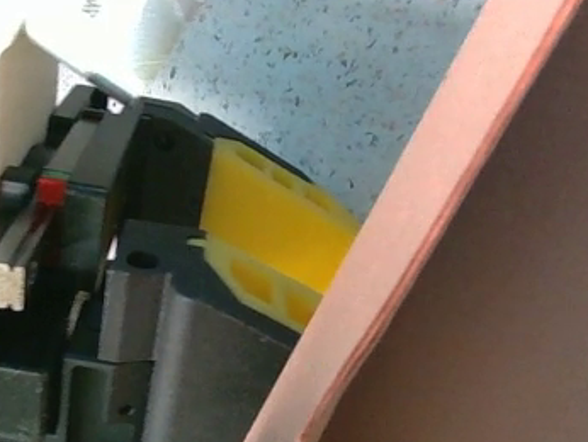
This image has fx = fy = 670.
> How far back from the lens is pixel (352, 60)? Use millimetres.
228 mm.
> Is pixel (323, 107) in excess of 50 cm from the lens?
No.
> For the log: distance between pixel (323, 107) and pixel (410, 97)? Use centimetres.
3.2 cm.
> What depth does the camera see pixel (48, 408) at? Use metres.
0.118 m.
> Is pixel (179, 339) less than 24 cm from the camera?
Yes.
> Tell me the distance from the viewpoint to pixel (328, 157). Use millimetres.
228 mm.
